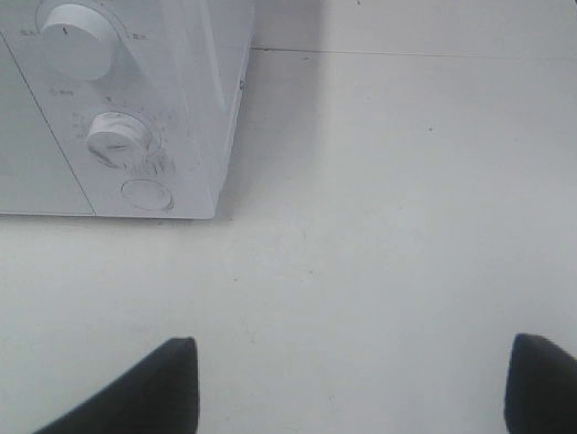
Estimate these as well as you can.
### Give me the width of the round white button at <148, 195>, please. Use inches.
1.4 inches

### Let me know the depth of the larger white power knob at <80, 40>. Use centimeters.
28.9 centimeters

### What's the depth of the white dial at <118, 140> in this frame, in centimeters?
34.6 centimeters

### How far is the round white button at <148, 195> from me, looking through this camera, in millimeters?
415 millimeters

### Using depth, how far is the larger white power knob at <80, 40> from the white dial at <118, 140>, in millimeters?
71 millimeters

